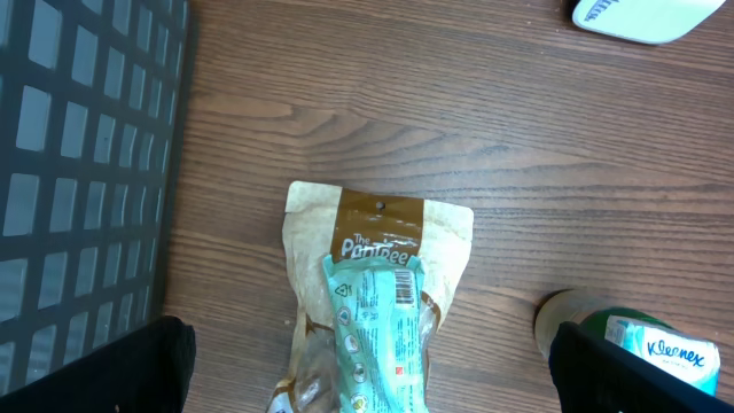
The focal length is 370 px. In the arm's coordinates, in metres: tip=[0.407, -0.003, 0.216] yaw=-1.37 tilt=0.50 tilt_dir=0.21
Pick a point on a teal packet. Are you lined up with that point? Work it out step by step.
Teal packet: at (375, 287)
Spot straight below the gripper: (368, 262)
Error right in the image: about 0.005 m
Error up in the image: about -0.016 m
Image right, in the arm's axes = (cos(yaw), sin(yaw)) = (cos(-1.37), sin(-1.37)) = (0.199, -0.980)
Image up, in the arm's axes = (-sin(yaw), cos(yaw)) = (0.980, 0.199)
Move = error right * image right + error up * image up = 0.005 * (0.199, -0.980) + (-0.016) * (0.980, 0.199) = (-0.015, -0.008) m
Target = tip + move = (0.407, -0.003) + (-0.015, -0.008) = (0.392, -0.011) m
Length of the move = sqrt((-0.015)^2 + (-0.008)^2) = 0.017 m
Lined up (within 0.02 m)? 0.017 < 0.02, so yes
